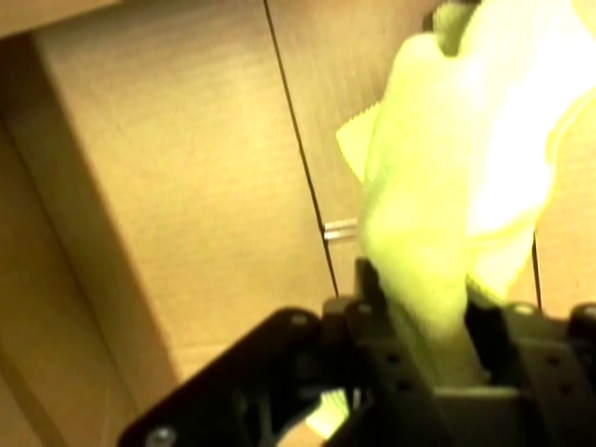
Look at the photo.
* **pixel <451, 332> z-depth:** 131 mm
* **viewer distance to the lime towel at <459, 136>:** 134 mm
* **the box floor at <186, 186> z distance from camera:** 263 mm
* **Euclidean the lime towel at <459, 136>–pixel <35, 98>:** 235 mm
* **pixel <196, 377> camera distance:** 98 mm
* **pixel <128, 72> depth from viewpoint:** 246 mm
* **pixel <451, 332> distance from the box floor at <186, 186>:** 179 mm
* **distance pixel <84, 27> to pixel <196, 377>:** 215 mm
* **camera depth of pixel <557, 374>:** 90 mm
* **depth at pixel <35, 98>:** 260 mm
